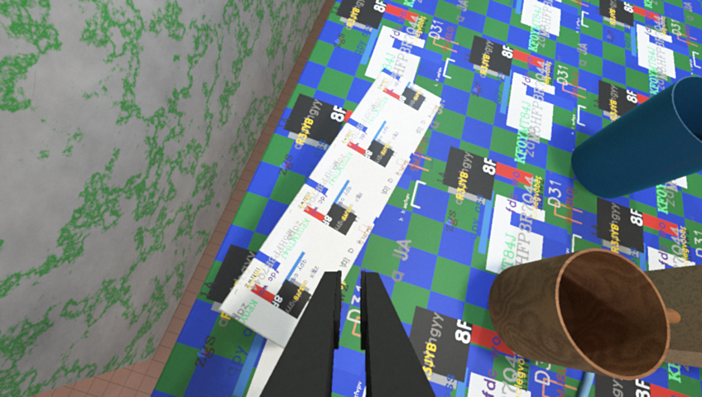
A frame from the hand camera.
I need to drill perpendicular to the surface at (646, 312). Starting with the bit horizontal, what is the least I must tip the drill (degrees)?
0
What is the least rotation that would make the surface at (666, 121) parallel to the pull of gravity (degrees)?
0
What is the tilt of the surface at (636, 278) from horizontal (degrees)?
90
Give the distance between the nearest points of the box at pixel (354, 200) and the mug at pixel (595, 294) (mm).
118
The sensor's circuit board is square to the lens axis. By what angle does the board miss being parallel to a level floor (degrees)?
21
